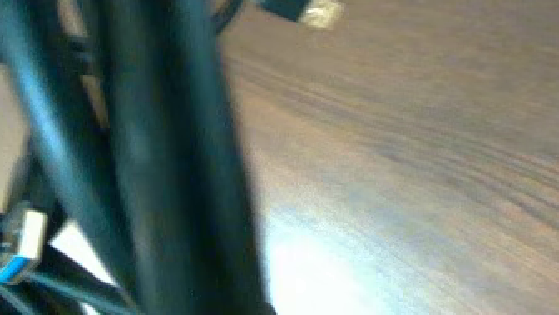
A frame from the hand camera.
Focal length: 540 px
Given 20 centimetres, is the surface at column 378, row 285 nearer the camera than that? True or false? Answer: False
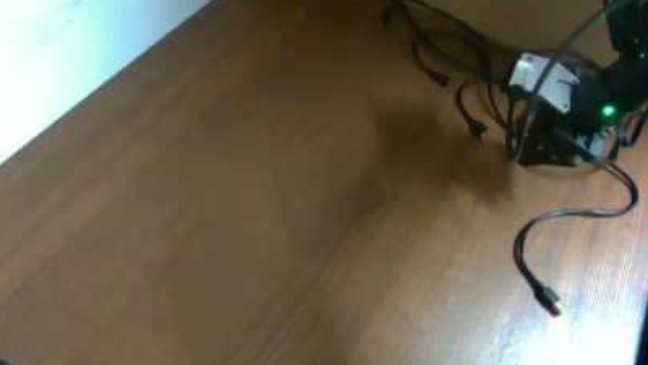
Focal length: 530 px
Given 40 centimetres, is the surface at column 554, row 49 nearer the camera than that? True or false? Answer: False
